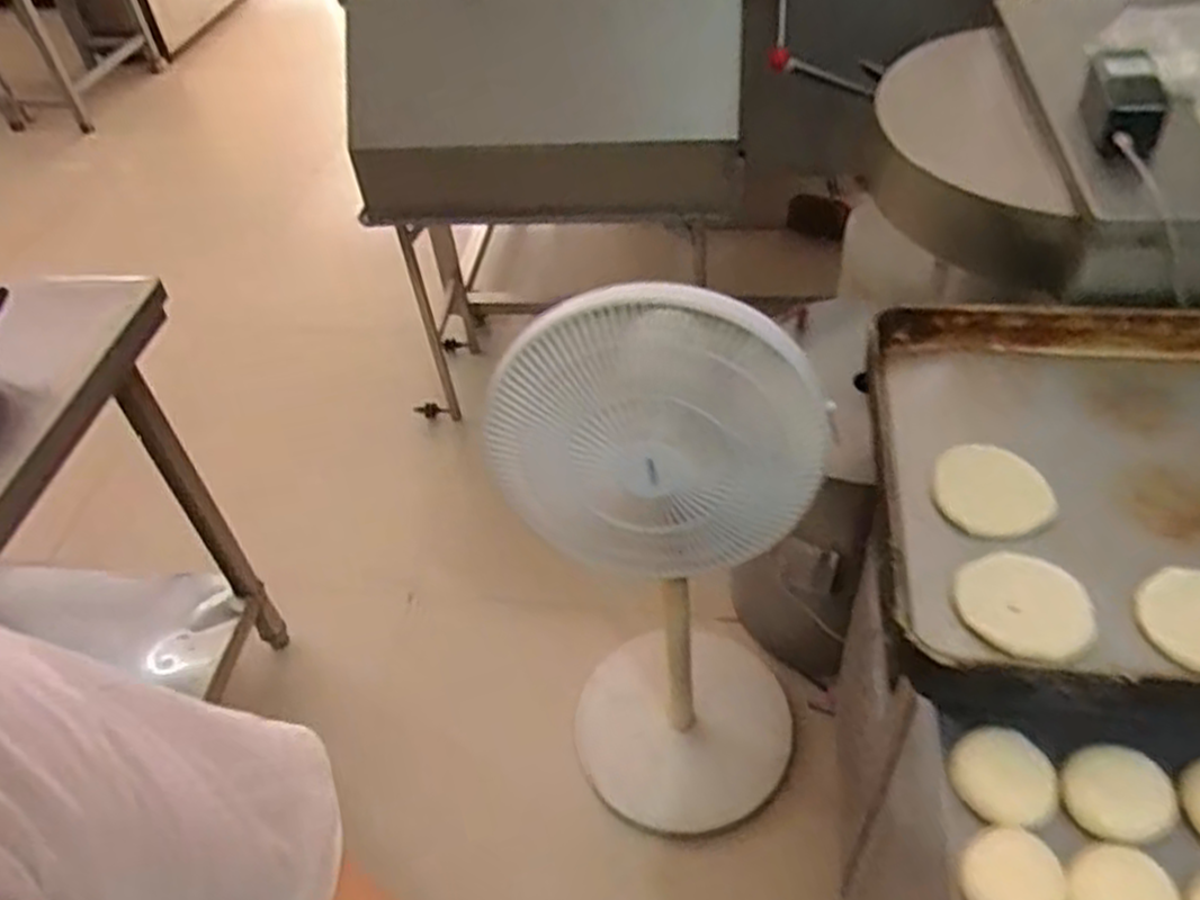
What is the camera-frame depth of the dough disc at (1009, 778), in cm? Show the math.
Edge pixels: (948, 776), (1057, 776)
Physical size across the view ≈ 7.7 cm
Size in the image = 1057 - 948 = 109 px
Focal length ≈ 910 px
Depth = focal length · physical size / size in the image = 910 · 7.7 / 109 = 64.3 cm
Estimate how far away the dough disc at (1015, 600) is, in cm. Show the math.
Edge pixels: (952, 583), (1097, 631)
Physical size across the view ≈ 11.6 cm
Size in the image = √((1097 - 952)² + (631 - 583)²) = 153 px
Depth = focal length · physical size / size in the image = 910 · 11.6 / 153 = 69.0 cm
